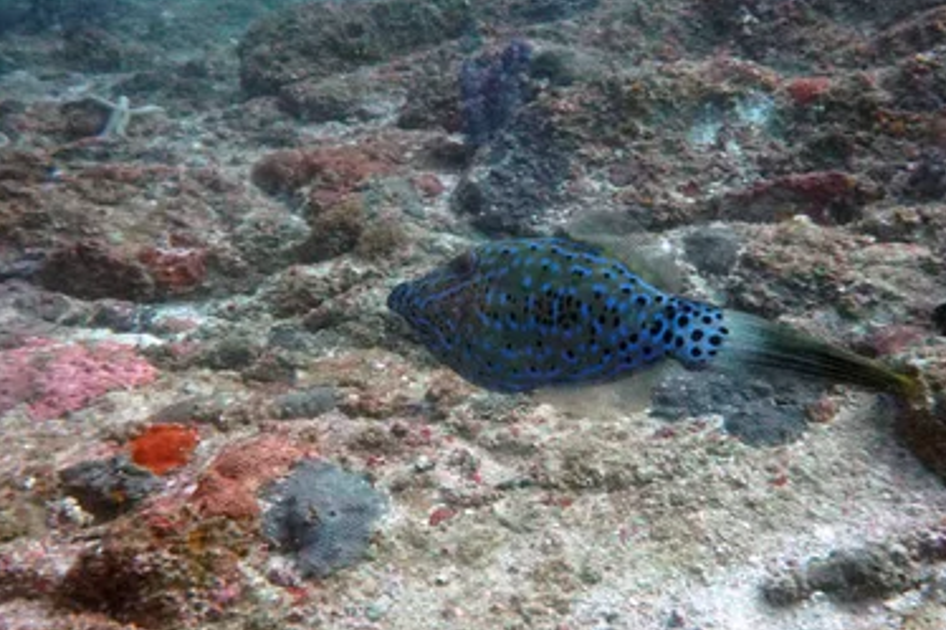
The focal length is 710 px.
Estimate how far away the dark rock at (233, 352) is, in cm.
471.5
